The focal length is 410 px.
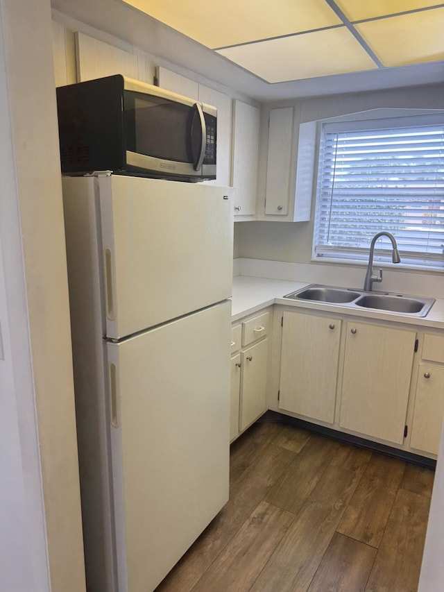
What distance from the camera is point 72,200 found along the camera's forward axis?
1.21 meters

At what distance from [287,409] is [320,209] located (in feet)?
4.77

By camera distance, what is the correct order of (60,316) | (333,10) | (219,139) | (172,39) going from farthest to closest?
(219,139) → (172,39) → (333,10) → (60,316)

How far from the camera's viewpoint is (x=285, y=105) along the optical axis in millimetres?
2771

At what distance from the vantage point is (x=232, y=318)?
7.09 feet

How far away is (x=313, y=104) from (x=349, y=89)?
267mm

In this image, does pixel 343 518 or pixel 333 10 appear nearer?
pixel 333 10

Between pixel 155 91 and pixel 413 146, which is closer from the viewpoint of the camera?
pixel 155 91

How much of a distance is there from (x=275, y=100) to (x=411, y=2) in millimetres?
1520

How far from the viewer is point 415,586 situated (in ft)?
5.44

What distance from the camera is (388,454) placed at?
2498 millimetres

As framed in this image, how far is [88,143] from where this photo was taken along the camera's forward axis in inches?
51.3

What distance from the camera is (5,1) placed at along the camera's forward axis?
926 mm

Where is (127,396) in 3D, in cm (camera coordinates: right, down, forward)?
(-29, 31, 129)

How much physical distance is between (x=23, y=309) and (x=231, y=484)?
162cm

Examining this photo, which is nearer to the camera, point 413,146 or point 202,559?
point 202,559

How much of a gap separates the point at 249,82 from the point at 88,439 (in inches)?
80.0

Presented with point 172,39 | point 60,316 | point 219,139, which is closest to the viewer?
point 60,316

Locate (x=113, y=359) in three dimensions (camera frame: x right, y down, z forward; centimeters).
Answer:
(-33, 19, 125)

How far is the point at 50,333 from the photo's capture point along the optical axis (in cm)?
113

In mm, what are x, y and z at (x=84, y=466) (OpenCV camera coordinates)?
(-462, 576, 1399)

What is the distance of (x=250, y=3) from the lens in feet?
4.47

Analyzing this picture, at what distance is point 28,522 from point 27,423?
327 millimetres
